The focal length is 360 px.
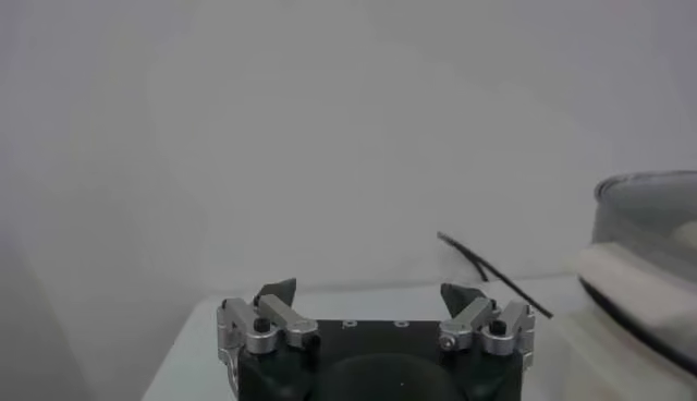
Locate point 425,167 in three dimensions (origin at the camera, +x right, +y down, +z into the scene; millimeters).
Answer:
(106, -49, 510)

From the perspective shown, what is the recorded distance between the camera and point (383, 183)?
513mm

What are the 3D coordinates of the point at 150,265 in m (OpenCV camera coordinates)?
(-0.289, 0.091, 0.515)

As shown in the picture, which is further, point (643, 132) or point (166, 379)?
point (643, 132)

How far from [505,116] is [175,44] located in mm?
437

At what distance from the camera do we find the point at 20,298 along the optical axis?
0.507m

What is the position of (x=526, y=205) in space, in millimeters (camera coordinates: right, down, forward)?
(268, 5, 542)

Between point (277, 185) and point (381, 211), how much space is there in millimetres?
155

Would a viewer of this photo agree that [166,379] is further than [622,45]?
No

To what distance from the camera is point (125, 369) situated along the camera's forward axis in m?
0.558

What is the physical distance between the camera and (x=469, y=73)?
468mm

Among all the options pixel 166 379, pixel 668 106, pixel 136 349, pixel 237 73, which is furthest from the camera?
pixel 136 349

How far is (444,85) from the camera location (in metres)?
0.473

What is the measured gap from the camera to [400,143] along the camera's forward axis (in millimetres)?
496

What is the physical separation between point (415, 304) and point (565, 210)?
0.275 metres

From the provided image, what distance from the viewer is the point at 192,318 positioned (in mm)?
488

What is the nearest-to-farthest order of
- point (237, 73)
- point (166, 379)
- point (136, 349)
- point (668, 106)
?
point (166, 379), point (237, 73), point (668, 106), point (136, 349)

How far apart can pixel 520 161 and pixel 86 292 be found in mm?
656

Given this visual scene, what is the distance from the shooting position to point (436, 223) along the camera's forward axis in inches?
21.26

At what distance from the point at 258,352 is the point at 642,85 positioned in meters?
0.589

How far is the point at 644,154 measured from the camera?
51.9 cm

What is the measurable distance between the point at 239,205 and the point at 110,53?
0.790ft
